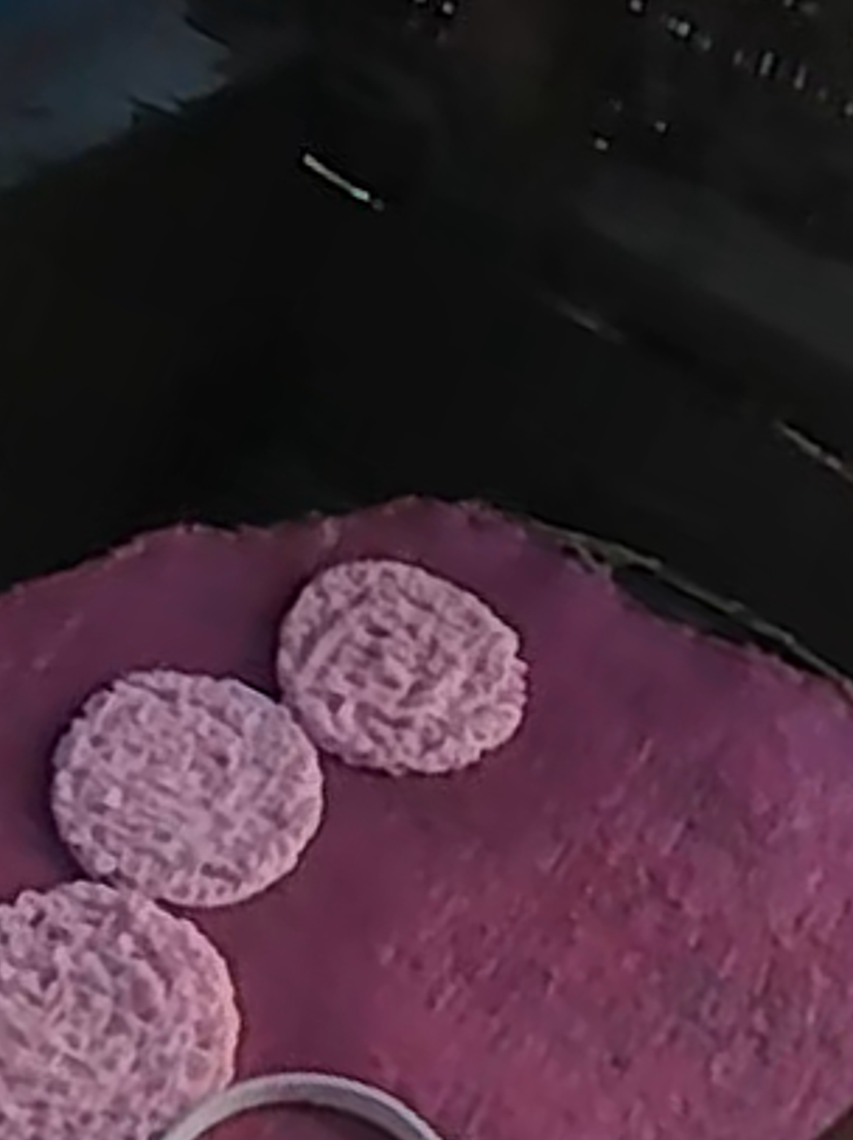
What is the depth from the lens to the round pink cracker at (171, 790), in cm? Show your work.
Opposite edges: (49, 790), (324, 790)
Real span across the view ≈ 8.3 cm
Span in the image = 324 - 49 = 275 px
Focal length ≈ 1800 px
Depth = focal length · real span / span in the image = 1800 · 8.3 / 275 = 54.3 cm
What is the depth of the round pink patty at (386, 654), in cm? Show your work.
Opposite edges: (274, 663), (528, 665)
Real span across the view ≈ 8.2 cm
Span in the image = √((528 - 274)² + (665 - 663)²) = 254 px
Depth = focal length · real span / span in the image = 1800 · 8.2 / 254 = 58.1 cm
